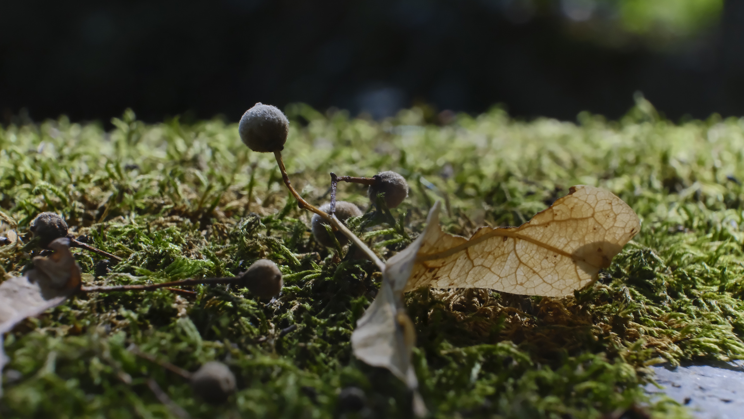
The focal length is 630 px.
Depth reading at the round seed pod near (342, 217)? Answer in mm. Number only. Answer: 106
